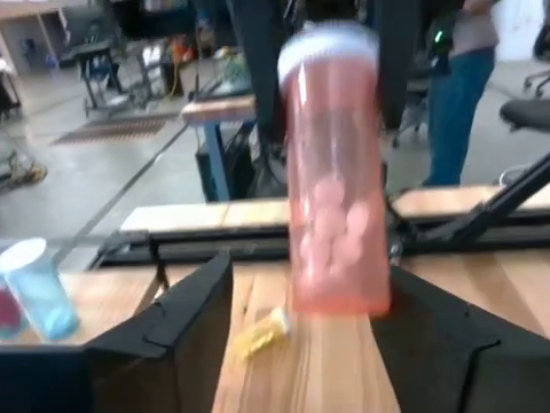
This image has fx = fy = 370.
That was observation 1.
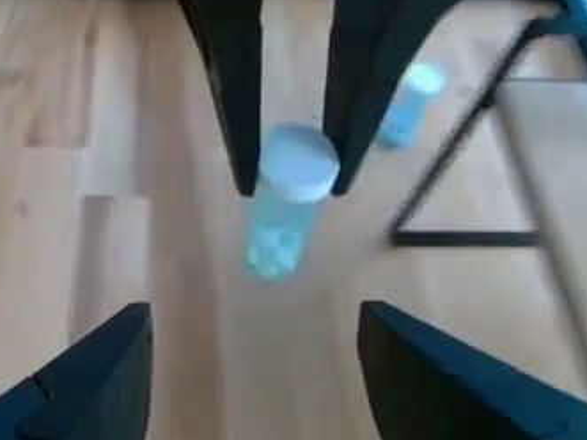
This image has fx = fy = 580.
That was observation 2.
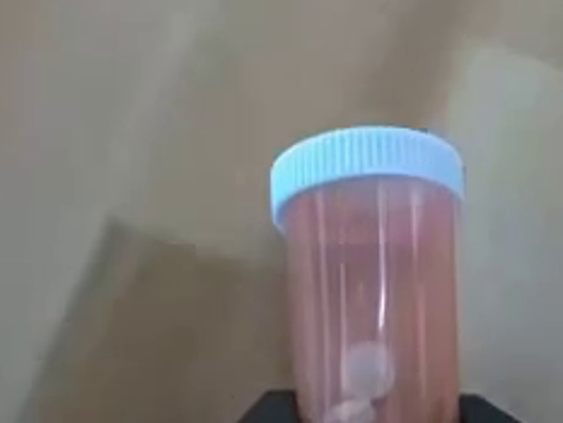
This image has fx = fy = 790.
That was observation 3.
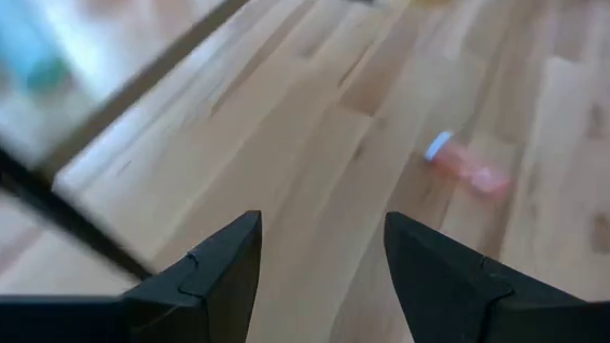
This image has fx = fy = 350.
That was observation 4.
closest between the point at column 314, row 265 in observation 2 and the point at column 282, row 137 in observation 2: the point at column 282, row 137 in observation 2
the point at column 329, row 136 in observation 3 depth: 0.10 meters
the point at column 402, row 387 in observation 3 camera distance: 0.09 meters
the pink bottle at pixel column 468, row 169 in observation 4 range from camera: 0.29 meters
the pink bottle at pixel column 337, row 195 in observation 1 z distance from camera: 0.10 meters
